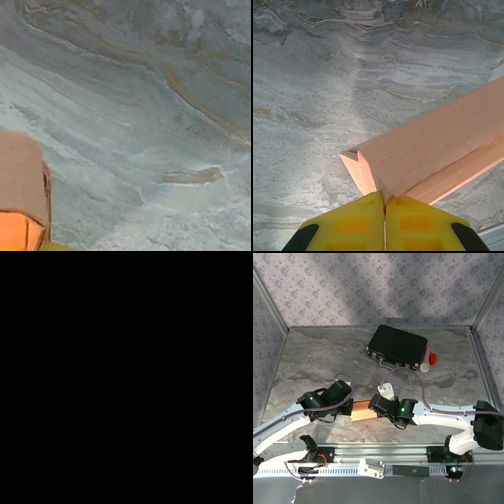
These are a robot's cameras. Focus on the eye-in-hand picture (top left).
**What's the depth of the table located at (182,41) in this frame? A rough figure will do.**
0.22 metres.

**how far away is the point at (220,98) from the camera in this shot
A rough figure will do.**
0.22 metres.

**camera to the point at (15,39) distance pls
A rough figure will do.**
0.21 metres.

